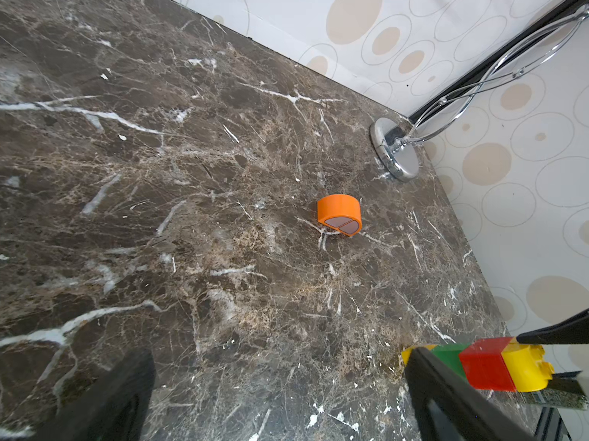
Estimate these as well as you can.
what depth is point (29, 394) at
A) 4.1 cm
B) 13.5 cm
C) 7.4 cm
B

Which lies at a shorter distance from the camera: point (330, 142) or point (462, 211)?
A) point (330, 142)
B) point (462, 211)
A

Give me the depth of point (345, 189).
A) 13.1 cm
B) 23.4 cm
C) 41.7 cm
C

please estimate depth for point (511, 107)
A) 67.5 cm
B) 35.5 cm
A

Where along the depth axis is point (52, 91), counting from the camera?
A) 19.7 cm
B) 10.2 cm
A

How far off is point (29, 394) from point (52, 91)?
A) 43.9 cm
B) 193.3 cm
C) 92.1 cm
D) 20.9 cm
D

Estimate the camera's range to point (381, 309).
A) 162.5 cm
B) 36.0 cm
C) 98.4 cm
D) 59.5 cm
B

